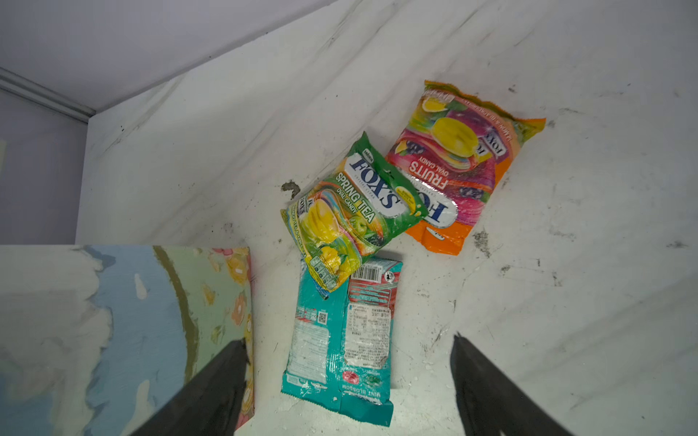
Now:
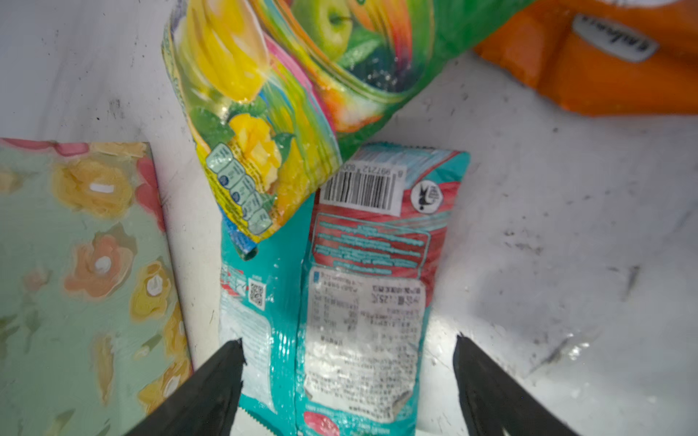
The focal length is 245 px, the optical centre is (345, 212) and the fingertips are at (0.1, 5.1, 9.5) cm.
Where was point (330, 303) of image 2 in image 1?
[356, 317]
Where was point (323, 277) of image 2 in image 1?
[353, 307]
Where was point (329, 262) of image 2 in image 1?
[355, 300]
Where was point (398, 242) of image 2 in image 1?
[380, 292]
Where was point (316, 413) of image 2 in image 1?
[348, 370]
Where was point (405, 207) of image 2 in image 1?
[382, 280]
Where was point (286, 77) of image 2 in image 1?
[344, 237]
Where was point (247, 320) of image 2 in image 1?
[315, 332]
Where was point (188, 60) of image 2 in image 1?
[307, 226]
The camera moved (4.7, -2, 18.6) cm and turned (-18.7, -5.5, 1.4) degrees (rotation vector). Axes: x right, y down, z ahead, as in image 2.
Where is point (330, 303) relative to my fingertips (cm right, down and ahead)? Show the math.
Same point in image 1: (356, 317)
Lens distortion: small, but non-square pixels can throw off triangulation
Depth ≈ 10.4 cm
Right of the camera ≈ -0.6 cm
Down from the camera ≈ 3.6 cm
Offset = (right, down, depth) - fingertips = (-0.6, 3.6, 10.4) - (0.1, 5.1, 9.5) = (-0.7, -1.5, 0.9) cm
Between the fingers? maybe
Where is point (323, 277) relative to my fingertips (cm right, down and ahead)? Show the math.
Same point in image 1: (353, 307)
Lens distortion: small
Corrected for the turn = (353, 307) rotated by (18.7, 5.5, -1.4) degrees = (377, 223)
Disparity in x = 377 - 323 = 54 px
Pixels from centre = 377 - 345 = 32 px
Depth = (focal length * move right - pixels from centre * move ahead) / disparity = (245 * 4.7 - 32 * 18.6) / 54 = (1151.5 - 595.2) / 54 = 556.3 / 54 = 10.3 cm
Right of the camera = (x - centre x) * depth / focal length = (323 - 345) * 10.3 / 245 = -0.9 cm
Down from the camera = (y - centre y) * depth / focal length = (277 - 212) * 10.3 / 245 = 2.7 cm
Offset = (right, down, depth) - fingertips = (-0.9, 2.7, 10.3) - (0.1, 5.1, 9.5) = (-1.0, -2.4, 0.8) cm
Between the fingers? no
